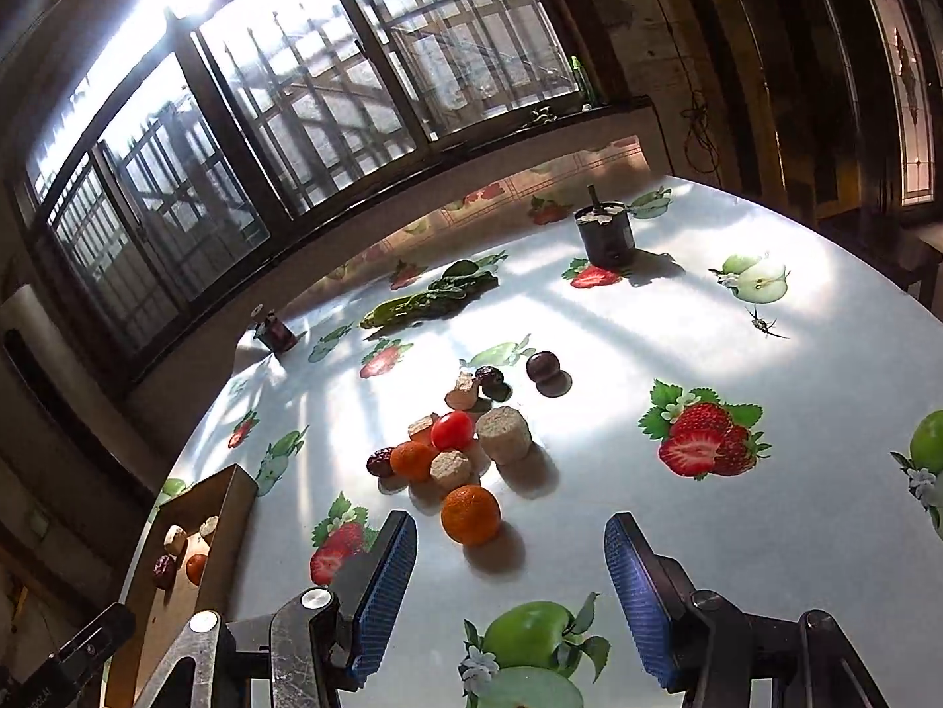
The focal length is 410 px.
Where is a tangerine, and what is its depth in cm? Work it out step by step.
Location: (468, 510)
Edges: (470, 484), (470, 545)
Apparent span = 545 - 484 = 61 px
Real span ~ 3.5 cm
Depth = focal length * real span / apparent span = 410 * 3.5 / 61 = 23.5 cm
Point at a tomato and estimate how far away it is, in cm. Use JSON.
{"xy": [453, 432], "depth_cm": 28.5}
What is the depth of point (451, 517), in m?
0.225
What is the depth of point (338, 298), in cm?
71.1
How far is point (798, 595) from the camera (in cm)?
14.0
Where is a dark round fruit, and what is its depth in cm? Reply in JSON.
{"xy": [541, 366], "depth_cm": 30.9}
